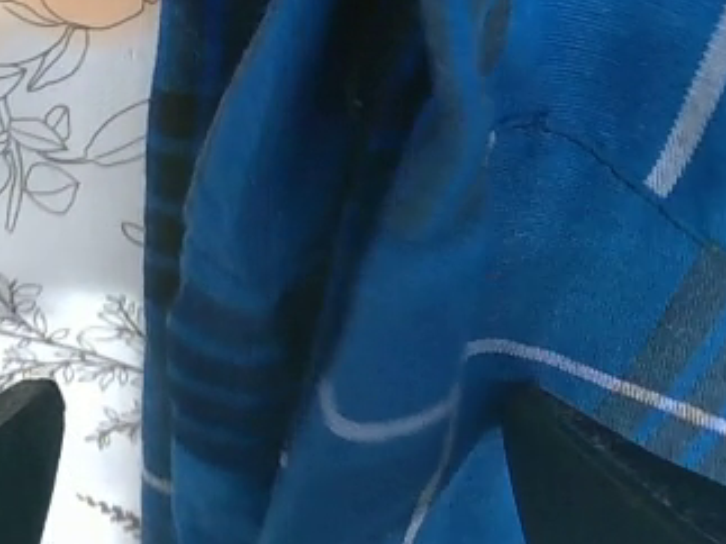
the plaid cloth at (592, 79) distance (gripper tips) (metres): 0.071
